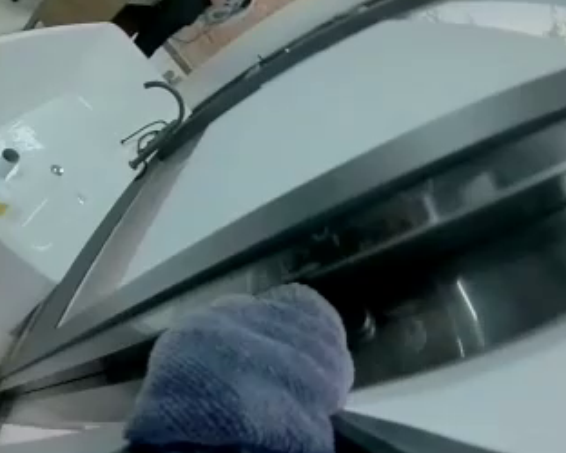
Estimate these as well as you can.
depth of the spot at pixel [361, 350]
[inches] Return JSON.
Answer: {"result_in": 6.9}
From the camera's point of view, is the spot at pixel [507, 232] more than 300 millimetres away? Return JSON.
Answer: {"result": false}
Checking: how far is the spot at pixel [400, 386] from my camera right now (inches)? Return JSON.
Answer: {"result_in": 5.9}
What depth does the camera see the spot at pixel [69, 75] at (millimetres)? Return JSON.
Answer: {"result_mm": 1185}
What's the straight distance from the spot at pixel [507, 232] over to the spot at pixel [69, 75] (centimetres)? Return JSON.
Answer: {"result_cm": 186.5}
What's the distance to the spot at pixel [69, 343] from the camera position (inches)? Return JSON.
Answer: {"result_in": 13.7}
